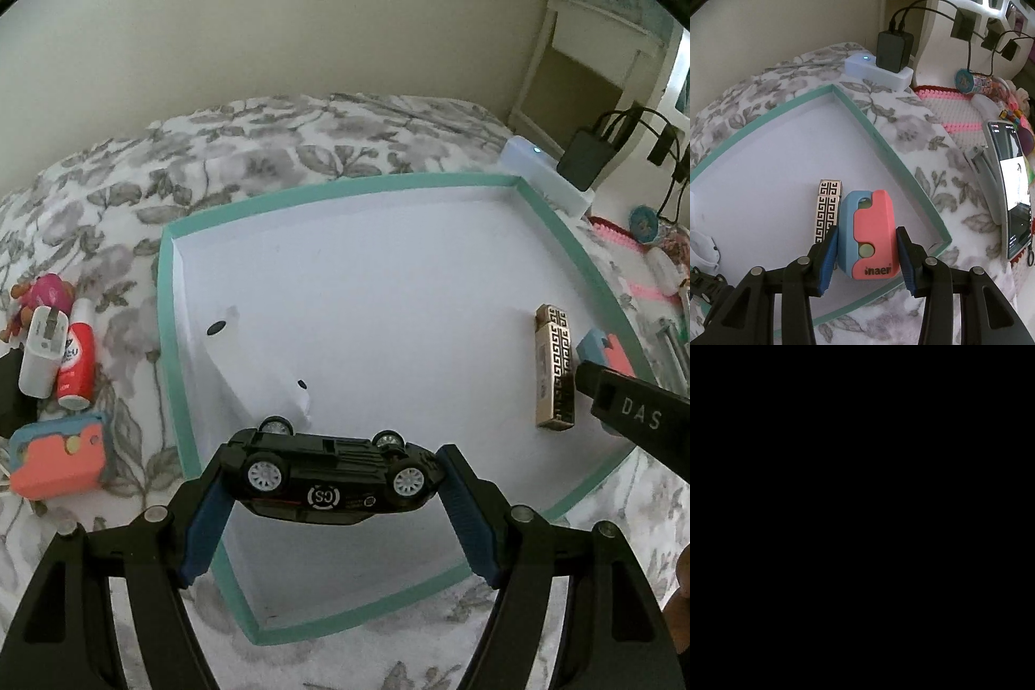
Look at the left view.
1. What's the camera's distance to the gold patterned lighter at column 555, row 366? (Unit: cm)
About 16.2 centimetres from the camera.
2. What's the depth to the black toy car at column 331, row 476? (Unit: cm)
Maybe 8.7 centimetres.
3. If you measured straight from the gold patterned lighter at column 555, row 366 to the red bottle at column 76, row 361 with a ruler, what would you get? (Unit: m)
roughly 0.280 metres
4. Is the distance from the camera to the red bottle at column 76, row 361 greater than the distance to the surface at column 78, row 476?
Yep.
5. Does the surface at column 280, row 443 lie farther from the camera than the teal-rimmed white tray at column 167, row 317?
Nope.
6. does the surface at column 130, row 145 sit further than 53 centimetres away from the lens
Nope.
